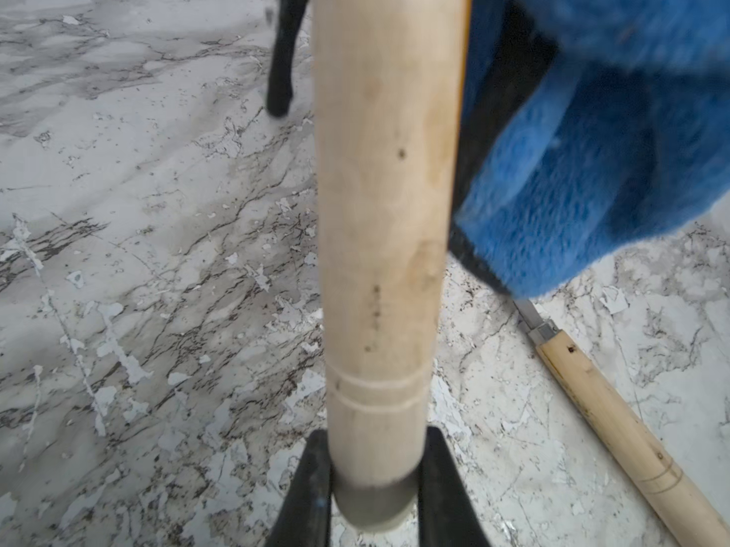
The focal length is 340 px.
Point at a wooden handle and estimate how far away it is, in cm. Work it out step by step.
Position in the image: (675, 498)
Endpoints: (619, 464), (654, 435)
Apparent span = √((654 - 619)² + (464 - 435)²) = 45 px
Real span ≈ 2.3 cm
Distance = focal length · real span / apparent span = 340 · 2.3 / 45 = 17.4 cm
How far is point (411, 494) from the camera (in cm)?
7.4
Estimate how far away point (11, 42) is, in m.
0.24
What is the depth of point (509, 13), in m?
0.06
